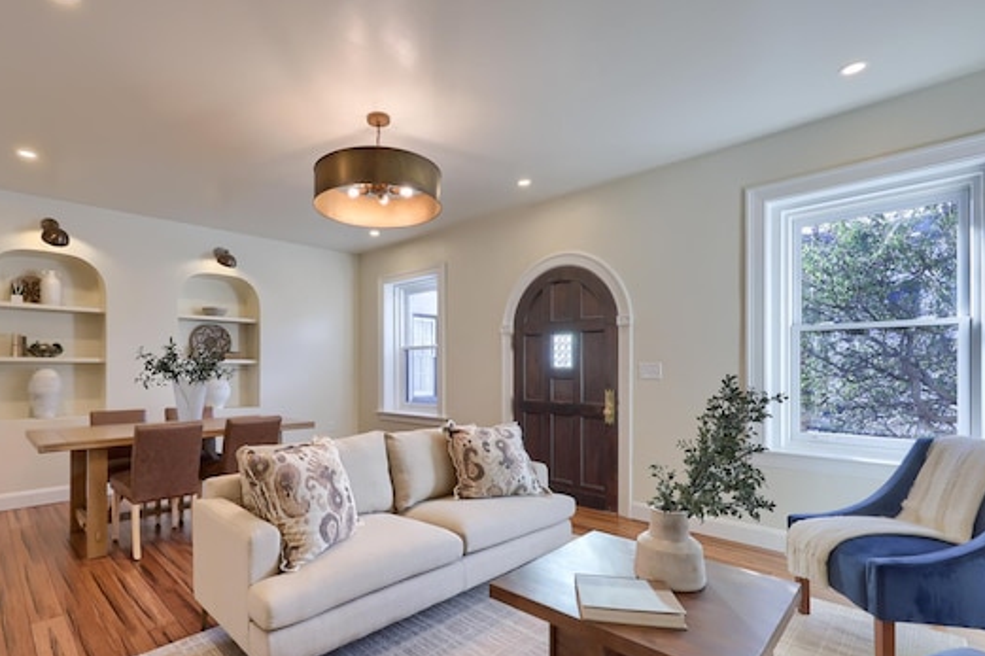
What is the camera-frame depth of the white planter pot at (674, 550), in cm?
165.3
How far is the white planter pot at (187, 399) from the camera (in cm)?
363.7
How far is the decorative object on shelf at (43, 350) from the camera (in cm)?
432.6
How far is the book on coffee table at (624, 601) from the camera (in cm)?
145.1
